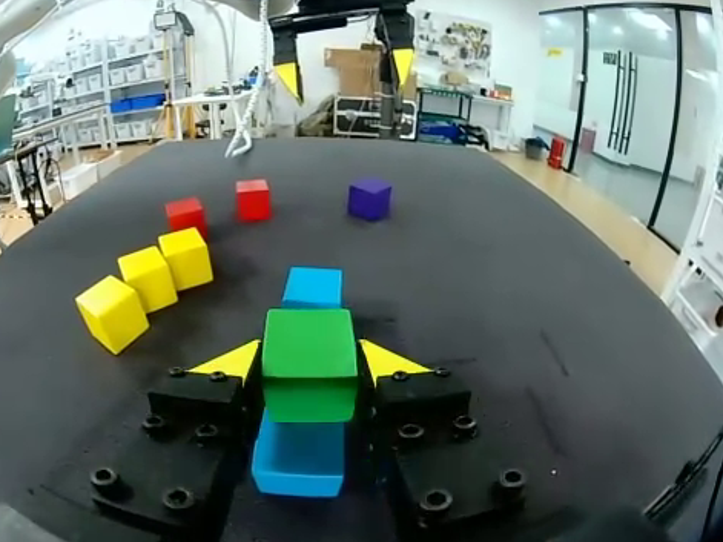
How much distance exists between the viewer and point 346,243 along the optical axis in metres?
0.271

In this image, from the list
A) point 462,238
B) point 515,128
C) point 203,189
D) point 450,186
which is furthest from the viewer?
point 515,128

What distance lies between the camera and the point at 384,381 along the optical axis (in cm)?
8.1

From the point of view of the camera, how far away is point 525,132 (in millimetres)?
4244

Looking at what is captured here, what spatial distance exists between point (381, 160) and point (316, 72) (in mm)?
3983

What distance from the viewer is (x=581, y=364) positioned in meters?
0.168

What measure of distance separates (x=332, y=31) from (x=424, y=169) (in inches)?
162.20

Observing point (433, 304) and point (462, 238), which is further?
point (462, 238)

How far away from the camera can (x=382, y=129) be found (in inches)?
97.25

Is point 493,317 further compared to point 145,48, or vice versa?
point 145,48

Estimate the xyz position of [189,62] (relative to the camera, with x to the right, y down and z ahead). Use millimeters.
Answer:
(-2201, -2693, 3143)

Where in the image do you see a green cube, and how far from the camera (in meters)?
(309, 347), 0.098 meters

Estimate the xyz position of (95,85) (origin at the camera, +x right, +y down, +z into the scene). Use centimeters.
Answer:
(-377.9, -257.0, 289.5)

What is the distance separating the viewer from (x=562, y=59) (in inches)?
125.51

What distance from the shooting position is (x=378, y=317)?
0.660 ft

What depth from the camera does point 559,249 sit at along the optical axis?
0.947ft

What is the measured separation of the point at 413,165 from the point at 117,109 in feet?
15.528

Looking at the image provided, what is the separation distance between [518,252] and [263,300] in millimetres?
225
